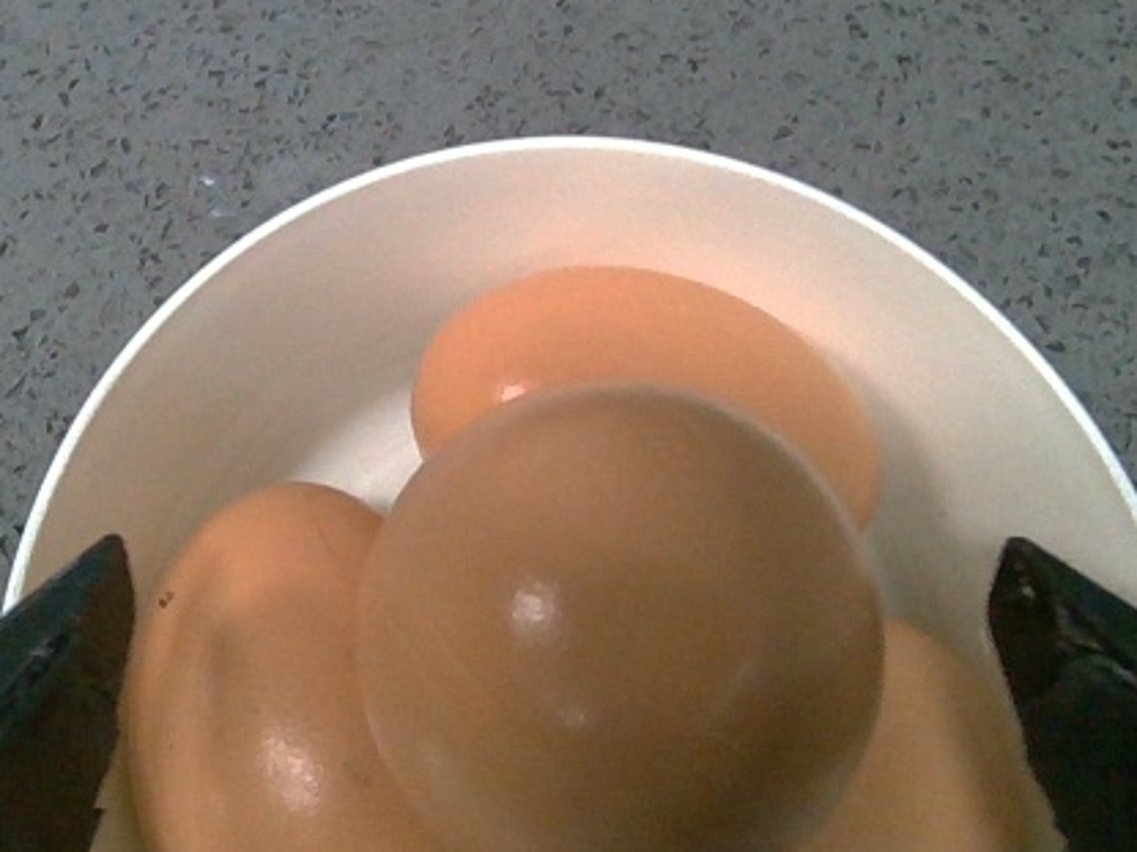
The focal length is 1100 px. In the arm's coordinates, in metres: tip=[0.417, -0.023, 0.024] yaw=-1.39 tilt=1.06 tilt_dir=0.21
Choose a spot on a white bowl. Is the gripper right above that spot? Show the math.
White bowl: at (272, 371)
Where the gripper would land: (539, 568)
Offset right in the image ≈ -0.031 m
Offset up in the image ≈ 0.032 m
Image right, in the arm's axes = (cos(yaw), sin(yaw)) = (cos(-1.39), sin(-1.39)) = (0.180, -0.984)
Image up, in the arm's axes = (-sin(yaw), cos(yaw)) = (0.984, 0.180)
Move = offset right × image right + offset up × image up = -0.031 × (0.180, -0.984) + 0.032 × (0.984, 0.180) = (0.026, 0.036) m
Target = tip + move = (0.417, -0.023) + (0.026, 0.036) = (0.443, 0.013) m
Length of the move = √(0.026² + 0.036²) = 0.044 m
Lined up (within 0.02 m)? 0.044 ≥ 0.02, so no
